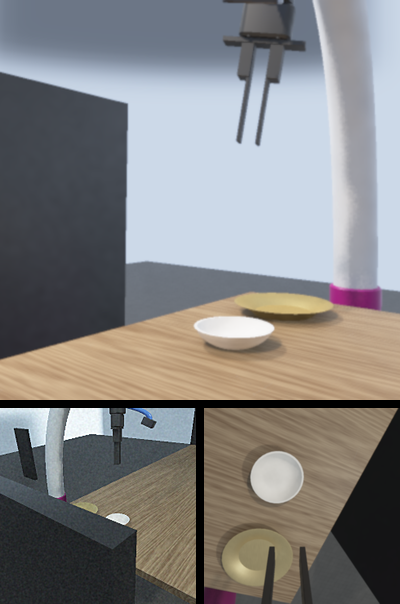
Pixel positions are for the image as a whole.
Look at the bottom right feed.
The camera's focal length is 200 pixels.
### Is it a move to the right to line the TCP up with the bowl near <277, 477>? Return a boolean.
false

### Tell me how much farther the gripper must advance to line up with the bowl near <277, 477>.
23.1 centimeters

